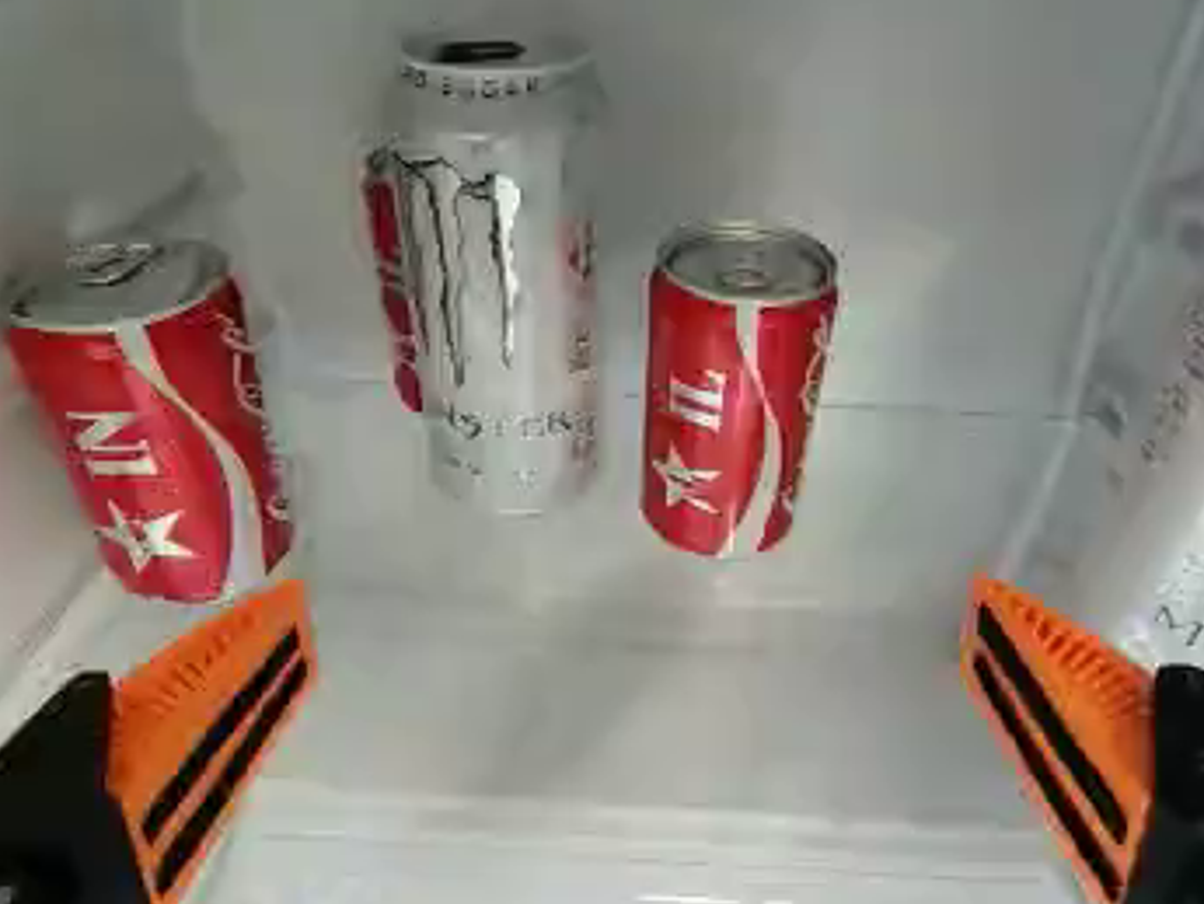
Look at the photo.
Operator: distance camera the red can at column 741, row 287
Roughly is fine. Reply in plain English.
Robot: The red can at column 741, row 287 appears at a camera distance of 24 centimeters.
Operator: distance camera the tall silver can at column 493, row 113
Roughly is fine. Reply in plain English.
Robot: The tall silver can at column 493, row 113 appears at a camera distance of 22 centimeters.
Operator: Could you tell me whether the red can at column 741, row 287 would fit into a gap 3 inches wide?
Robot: yes
